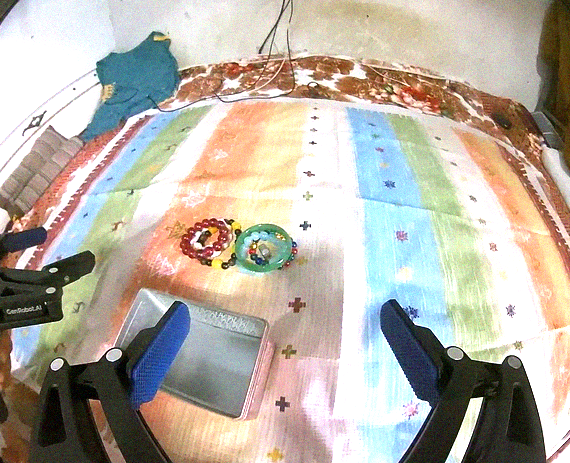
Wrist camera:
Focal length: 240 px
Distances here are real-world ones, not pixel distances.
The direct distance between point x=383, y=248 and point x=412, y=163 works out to 0.24 metres.
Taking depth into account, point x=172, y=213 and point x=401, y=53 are 1.00 metres apart.
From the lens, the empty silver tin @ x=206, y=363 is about 0.22 metres away.
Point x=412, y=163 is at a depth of 0.43 metres.
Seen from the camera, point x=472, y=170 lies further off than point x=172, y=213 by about 0.06 metres.
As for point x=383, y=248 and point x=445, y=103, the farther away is point x=445, y=103.
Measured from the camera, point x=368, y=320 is 0.25 metres away.
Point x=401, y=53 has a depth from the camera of 0.68 metres.
